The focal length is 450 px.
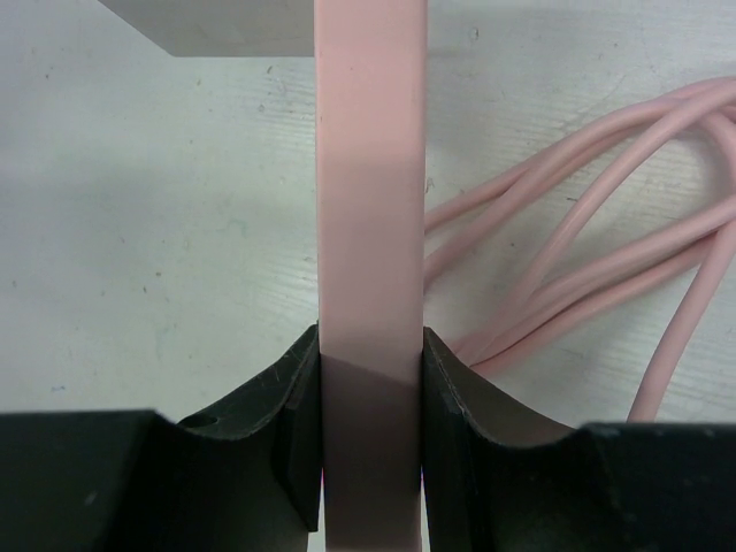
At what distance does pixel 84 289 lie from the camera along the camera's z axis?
0.958 ft

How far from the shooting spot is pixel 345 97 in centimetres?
10.6

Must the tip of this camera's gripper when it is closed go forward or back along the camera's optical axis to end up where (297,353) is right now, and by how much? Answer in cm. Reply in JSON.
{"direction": "back", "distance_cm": 3.2}

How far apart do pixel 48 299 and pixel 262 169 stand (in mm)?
193

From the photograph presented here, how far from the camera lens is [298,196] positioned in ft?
0.748

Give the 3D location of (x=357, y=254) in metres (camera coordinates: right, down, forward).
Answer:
(-0.005, -0.007, 0.111)

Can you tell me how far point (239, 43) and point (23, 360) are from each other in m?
0.276

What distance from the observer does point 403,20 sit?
0.340 ft

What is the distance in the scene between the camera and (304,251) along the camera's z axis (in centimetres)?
23.1

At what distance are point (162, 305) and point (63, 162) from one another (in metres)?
0.114

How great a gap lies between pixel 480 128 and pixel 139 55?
19.7cm

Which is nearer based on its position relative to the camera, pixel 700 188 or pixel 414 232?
pixel 414 232

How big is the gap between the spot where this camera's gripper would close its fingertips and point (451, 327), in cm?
7.0

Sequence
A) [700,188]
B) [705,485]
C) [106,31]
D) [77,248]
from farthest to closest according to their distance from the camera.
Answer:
1. [77,248]
2. [106,31]
3. [700,188]
4. [705,485]

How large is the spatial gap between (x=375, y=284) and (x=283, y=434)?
4.6 cm

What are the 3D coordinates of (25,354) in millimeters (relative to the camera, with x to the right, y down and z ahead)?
(-254, 52, 322)

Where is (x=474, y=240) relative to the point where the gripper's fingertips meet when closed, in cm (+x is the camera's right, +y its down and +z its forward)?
(4.4, -3.7, 5.1)

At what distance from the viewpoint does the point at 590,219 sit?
0.600ft

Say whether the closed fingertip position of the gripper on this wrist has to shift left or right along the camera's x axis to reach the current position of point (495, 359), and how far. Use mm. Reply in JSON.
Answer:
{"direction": "right", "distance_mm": 54}

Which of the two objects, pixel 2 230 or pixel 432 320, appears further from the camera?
pixel 2 230

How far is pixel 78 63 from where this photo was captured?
268 mm

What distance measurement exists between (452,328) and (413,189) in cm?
11.2

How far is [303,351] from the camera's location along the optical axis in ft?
0.391

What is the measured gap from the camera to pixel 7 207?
1.010 feet

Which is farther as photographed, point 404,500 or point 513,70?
point 513,70

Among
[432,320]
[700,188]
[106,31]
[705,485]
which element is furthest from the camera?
[106,31]

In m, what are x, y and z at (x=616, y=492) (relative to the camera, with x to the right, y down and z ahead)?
(0.019, 0.016, 0.035)
